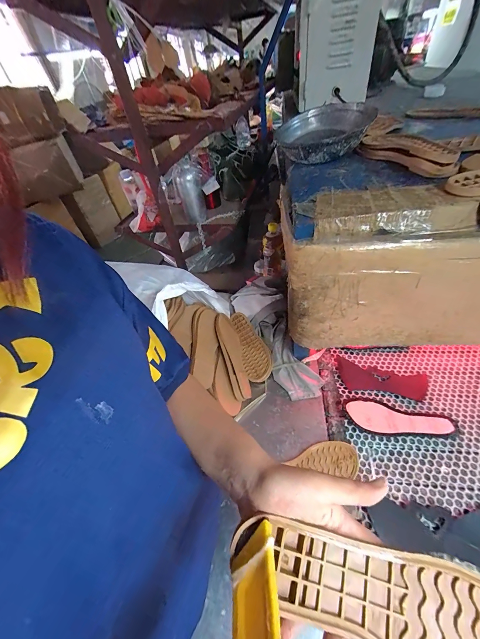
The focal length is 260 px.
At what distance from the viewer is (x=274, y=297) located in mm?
814

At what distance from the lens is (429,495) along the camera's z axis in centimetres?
49.4

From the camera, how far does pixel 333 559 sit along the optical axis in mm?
195

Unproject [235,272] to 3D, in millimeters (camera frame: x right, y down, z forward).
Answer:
(-22, -223, 1235)

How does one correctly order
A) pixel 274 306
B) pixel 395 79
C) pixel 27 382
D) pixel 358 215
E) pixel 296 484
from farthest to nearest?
pixel 395 79 → pixel 274 306 → pixel 358 215 → pixel 296 484 → pixel 27 382

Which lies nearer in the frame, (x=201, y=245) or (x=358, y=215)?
(x=358, y=215)

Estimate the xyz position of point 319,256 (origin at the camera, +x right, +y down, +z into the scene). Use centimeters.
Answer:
(13.9, -11.1, 45.5)

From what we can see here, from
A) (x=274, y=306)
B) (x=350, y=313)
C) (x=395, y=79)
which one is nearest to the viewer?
(x=350, y=313)

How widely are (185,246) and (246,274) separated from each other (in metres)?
0.32

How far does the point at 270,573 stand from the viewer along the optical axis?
0.550 feet

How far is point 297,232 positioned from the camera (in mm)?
440

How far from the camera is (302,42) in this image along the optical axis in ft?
3.00

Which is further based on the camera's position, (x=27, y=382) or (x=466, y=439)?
(x=466, y=439)

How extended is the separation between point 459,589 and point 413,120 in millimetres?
1075

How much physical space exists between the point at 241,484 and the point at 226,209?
1.08 m

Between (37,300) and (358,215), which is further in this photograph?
(358,215)

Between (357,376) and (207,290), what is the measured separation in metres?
0.45

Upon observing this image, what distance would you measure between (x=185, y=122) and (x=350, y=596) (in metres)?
0.98

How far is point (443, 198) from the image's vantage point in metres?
0.41

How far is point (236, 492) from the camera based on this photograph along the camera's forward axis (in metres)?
0.23

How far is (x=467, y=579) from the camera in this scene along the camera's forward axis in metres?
0.19

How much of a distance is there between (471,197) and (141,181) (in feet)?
3.03

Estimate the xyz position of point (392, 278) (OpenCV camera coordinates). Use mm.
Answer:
(270, -72, 462)
